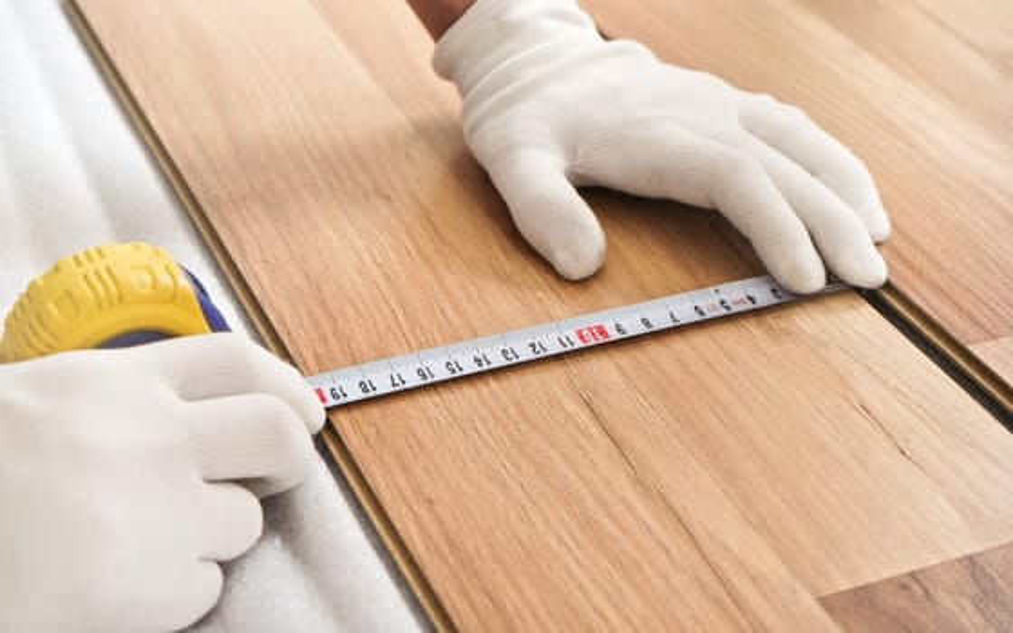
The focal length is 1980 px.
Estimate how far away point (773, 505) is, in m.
0.631
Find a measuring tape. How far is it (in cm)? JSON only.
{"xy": [545, 340], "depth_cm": 68.5}
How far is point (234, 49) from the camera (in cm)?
83.9
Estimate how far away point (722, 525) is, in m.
0.623
